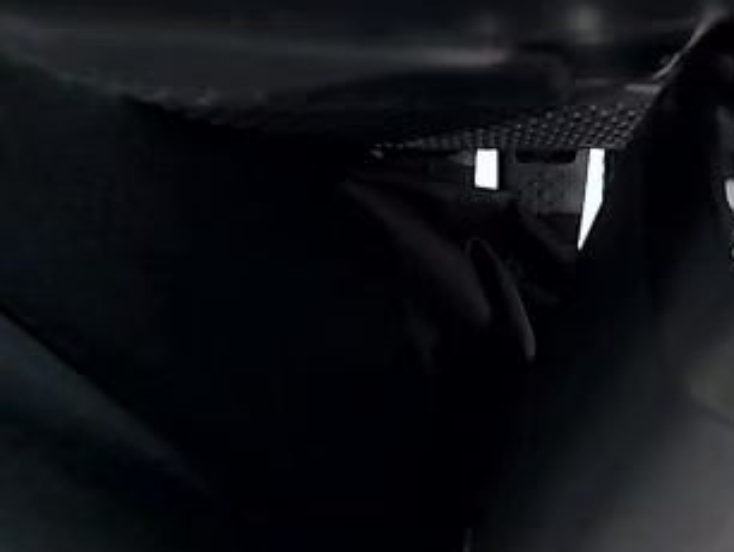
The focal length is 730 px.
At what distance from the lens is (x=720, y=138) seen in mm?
55

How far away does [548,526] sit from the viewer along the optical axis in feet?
0.234

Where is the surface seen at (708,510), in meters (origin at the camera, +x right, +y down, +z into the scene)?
(0.030, 0.020, 0.059)

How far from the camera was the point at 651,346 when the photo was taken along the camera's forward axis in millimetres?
58

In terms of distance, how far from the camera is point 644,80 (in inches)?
2.69

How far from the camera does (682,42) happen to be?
58 millimetres

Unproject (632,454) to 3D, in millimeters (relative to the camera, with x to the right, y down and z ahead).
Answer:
(24, 16, 62)

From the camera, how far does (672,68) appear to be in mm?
66

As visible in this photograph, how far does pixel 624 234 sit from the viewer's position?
0.214 ft

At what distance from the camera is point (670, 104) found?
0.063 metres

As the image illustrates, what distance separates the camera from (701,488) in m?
0.058
